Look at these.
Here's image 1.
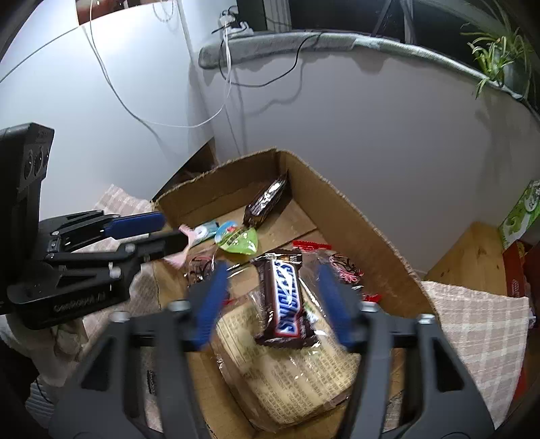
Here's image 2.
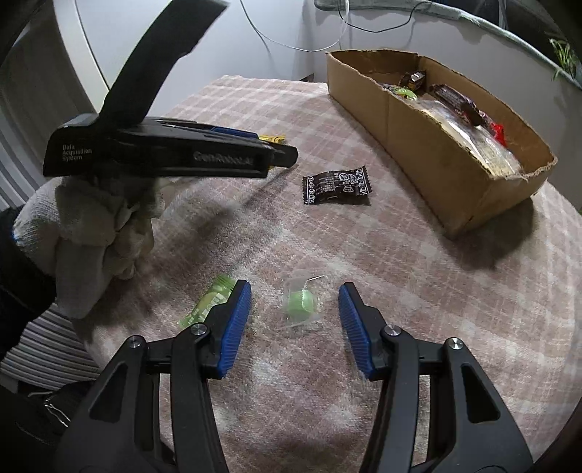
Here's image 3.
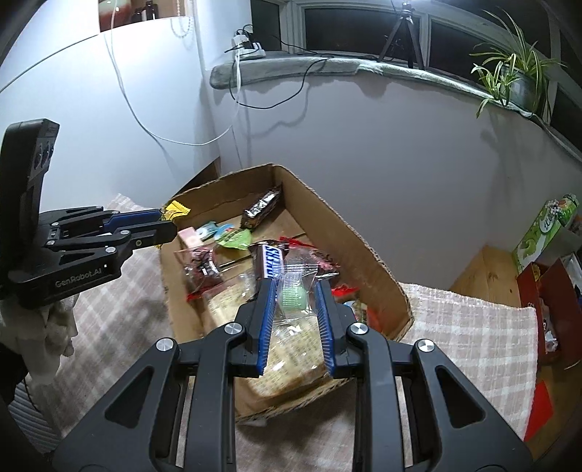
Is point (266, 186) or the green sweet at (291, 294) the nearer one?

the green sweet at (291, 294)

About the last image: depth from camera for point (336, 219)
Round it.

22 centimeters

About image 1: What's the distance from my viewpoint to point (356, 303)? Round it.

8 centimeters

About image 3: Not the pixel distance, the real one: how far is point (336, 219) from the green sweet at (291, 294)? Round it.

11 centimeters

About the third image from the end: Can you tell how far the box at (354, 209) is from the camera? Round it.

17 centimeters

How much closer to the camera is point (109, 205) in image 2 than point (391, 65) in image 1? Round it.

21 centimeters

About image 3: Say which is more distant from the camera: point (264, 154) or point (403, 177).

point (264, 154)

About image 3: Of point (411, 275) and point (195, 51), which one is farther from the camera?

point (411, 275)

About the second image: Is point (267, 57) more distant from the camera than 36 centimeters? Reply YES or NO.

YES

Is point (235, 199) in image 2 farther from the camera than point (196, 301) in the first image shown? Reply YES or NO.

YES

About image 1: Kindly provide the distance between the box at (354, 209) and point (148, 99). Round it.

54 centimeters

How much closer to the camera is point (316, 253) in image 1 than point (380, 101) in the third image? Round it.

26 centimeters

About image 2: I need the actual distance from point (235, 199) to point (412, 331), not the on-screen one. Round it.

16 centimeters

